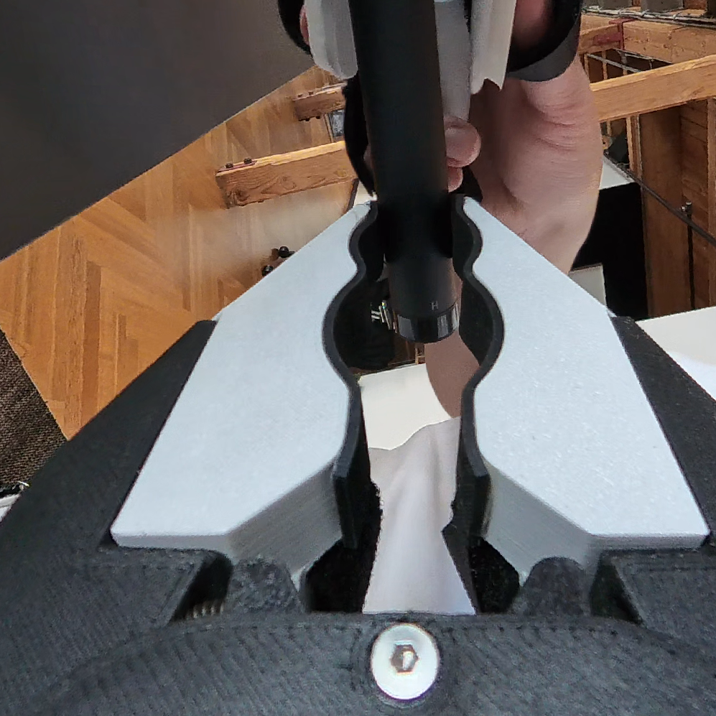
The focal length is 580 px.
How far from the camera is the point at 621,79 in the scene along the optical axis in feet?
8.37

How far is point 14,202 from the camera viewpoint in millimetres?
116

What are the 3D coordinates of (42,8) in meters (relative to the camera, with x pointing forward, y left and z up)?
(0.128, 0.071, 0.081)

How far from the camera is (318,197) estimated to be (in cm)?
473.1

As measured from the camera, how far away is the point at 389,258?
13.8cm

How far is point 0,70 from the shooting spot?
11.5 cm

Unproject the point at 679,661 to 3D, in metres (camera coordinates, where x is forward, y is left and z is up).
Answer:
(0.053, -0.028, -0.025)

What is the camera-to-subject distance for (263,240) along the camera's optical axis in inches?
138.93

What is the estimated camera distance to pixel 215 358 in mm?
92

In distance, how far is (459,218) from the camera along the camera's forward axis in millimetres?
118

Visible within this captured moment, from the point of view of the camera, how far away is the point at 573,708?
0.05 m
